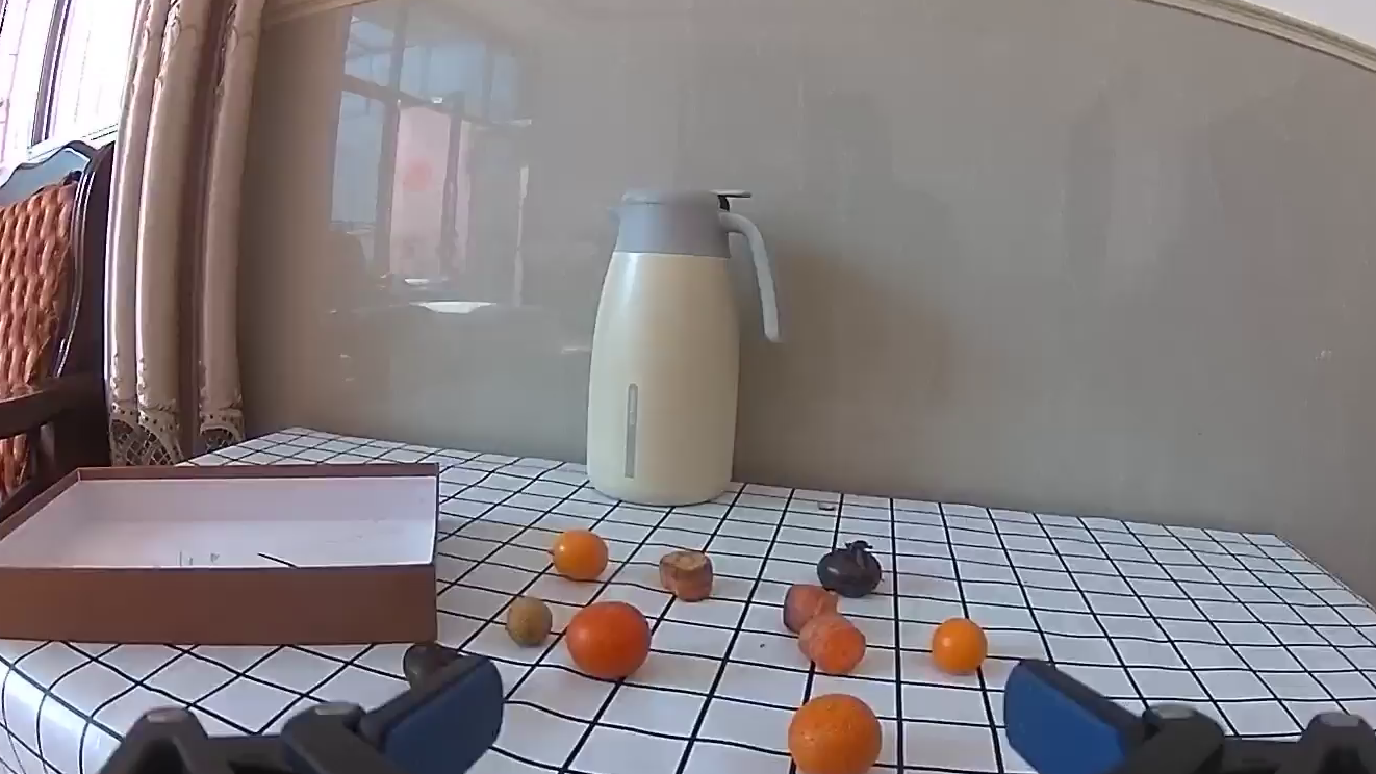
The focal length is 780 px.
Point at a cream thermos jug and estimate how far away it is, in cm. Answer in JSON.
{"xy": [668, 335], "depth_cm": 64.6}
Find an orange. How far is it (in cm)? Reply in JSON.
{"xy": [830, 734], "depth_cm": 31.1}
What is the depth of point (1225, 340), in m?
0.70
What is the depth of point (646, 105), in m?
0.73
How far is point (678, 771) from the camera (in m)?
0.32
